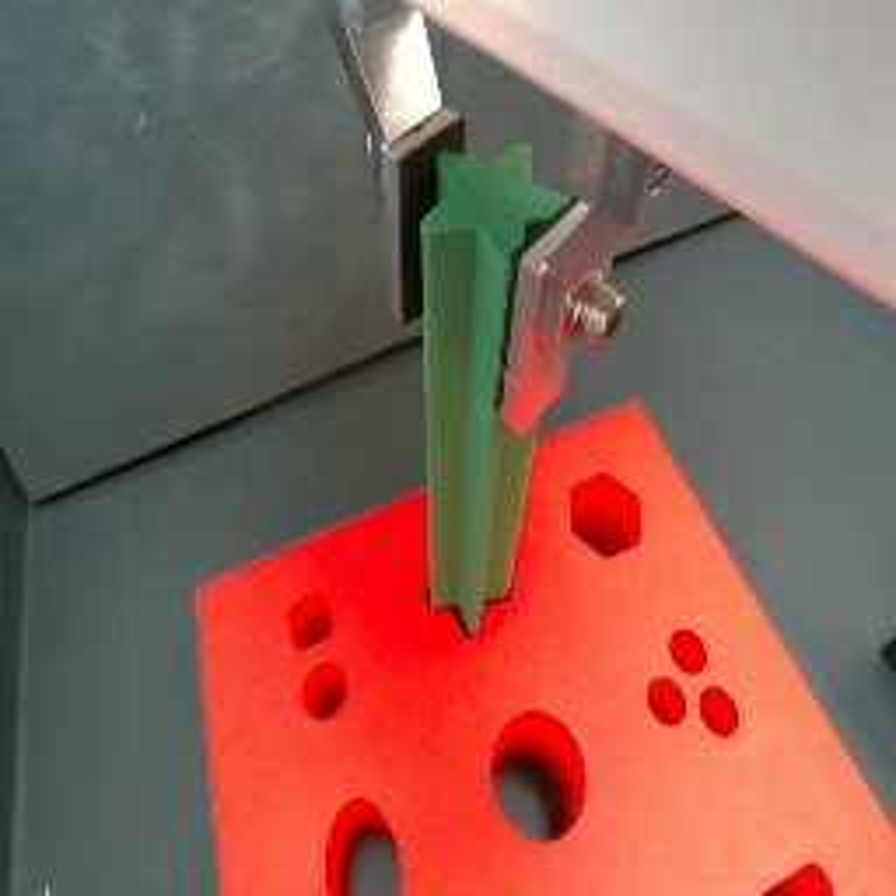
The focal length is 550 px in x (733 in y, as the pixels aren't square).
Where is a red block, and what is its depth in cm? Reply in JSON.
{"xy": [645, 754], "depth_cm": 21.0}
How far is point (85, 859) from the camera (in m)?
0.243
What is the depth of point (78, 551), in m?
0.317
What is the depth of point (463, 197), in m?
0.129
